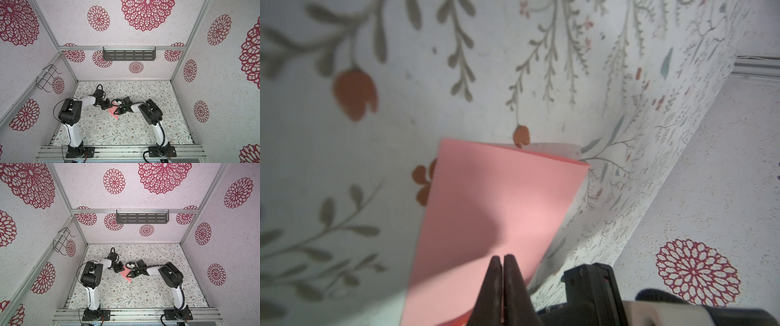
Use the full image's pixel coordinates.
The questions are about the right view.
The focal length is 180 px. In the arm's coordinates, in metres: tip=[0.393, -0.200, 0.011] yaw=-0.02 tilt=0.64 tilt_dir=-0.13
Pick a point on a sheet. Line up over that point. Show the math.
Sheet: pixel (490, 203)
Spot straight below the gripper: (492, 250)
Offset right in the image: about 0.000 m
Offset up in the image: about 0.034 m
Image right, in the arm's axes = (cos(yaw), sin(yaw)) = (cos(-0.02), sin(-0.02)) = (1.000, -0.020)
Image up, in the arm's axes = (-sin(yaw), cos(yaw)) = (0.020, 1.000)
Move = offset right * image right + offset up * image up = 0.000 * (1.000, -0.020) + 0.034 * (0.020, 1.000) = (0.001, 0.034) m
Goal = tip + move = (0.393, -0.200) + (0.001, 0.034) = (0.394, -0.166) m
Length of the move = sqrt(0.001^2 + 0.034^2) = 0.034 m
Lined up already (within 0.02 m)? 0.034 >= 0.02, so no
